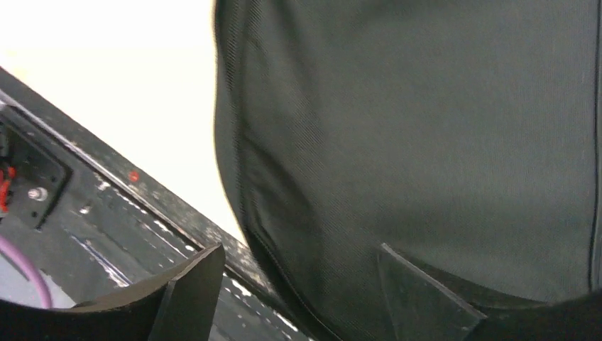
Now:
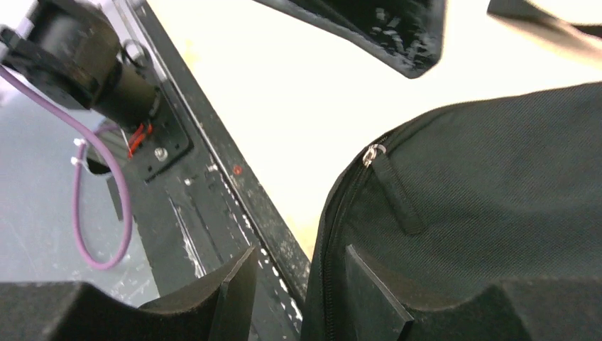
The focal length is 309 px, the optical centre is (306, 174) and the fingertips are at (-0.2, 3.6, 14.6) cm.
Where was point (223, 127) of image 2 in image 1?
[96, 138]
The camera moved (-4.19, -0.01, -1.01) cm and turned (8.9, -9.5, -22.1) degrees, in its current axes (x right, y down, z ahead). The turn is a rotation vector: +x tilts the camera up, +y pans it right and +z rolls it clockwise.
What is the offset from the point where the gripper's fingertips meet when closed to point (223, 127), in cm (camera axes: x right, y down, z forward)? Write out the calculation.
In image 1: (96, 138)
Lens distortion: small
With the camera's turn undone = (96, 138) rotated by (-8.9, 9.5, 22.1) degrees = (183, 127)
Disparity in x = 183 - 223 = -40 px
Pixels from centre = 183 - 306 = -123 px
Depth = (focal length × move right - pixels from centre × move ahead) / disparity = (309 × (-4.19) - (-123) × (-1.01)) / (-40) = (-1294.71 - 124.23) / (-40) = -1418.94 / (-40) = 35.5 cm
Right of the camera = (x - centre x) × depth / focal length = (223 - 306) × 35.5 / 309 = -9.5 cm
Down from the camera = (y - centre y) × depth / focal length = (127 - 174) × 35.5 / 309 = -5.4 cm
Offset = (right, down, depth) - fingertips = (-9.5, -5.4, 35.5) - (-0.2, 3.6, 14.6) = (-9.3, -9.0, 20.9) cm
Between the fingers? no
